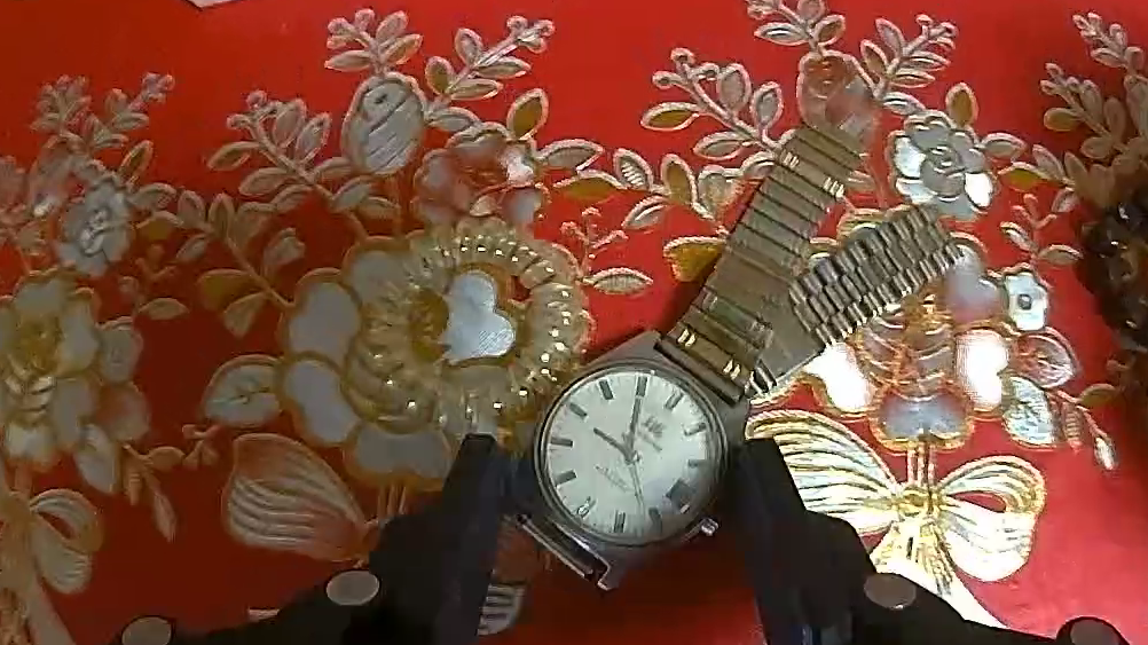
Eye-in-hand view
Side to side, the width of the wristwatch at x=902, y=253 is about 1.7 cm.
From where the picture was taken, the wristwatch at x=902, y=253 is about 14.1 cm away.
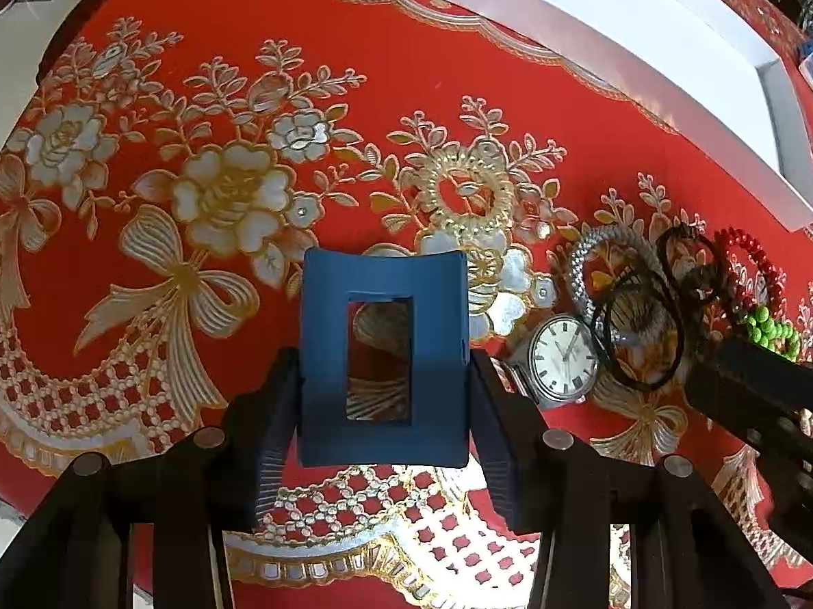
Side to side, the width of the blue clip at x=429, y=283 is about 4.6 cm.
From where the picture was taken, the watch is about 14.8 cm away.
